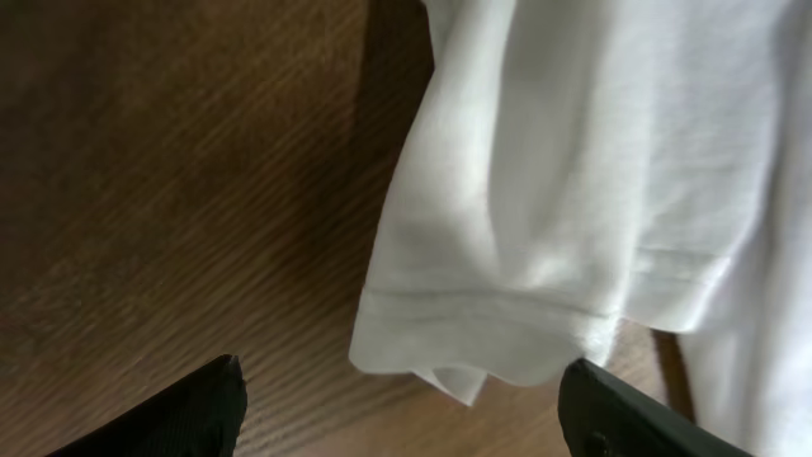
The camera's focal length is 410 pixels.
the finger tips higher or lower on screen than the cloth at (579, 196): lower
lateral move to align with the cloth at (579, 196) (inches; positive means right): 1.4
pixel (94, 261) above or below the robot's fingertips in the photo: above
